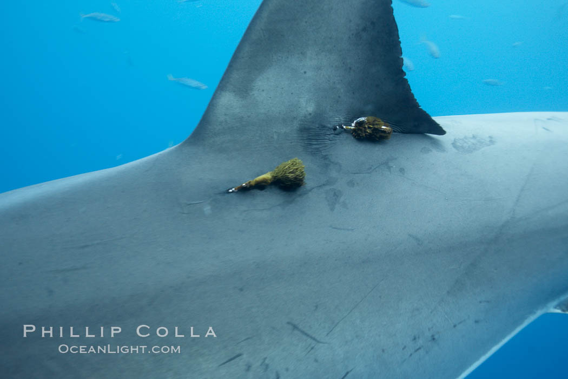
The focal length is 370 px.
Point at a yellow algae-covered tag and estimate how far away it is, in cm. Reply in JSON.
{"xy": [277, 177], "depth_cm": 89.3}
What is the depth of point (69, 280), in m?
0.744
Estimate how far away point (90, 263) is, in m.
0.770
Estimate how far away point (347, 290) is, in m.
0.826
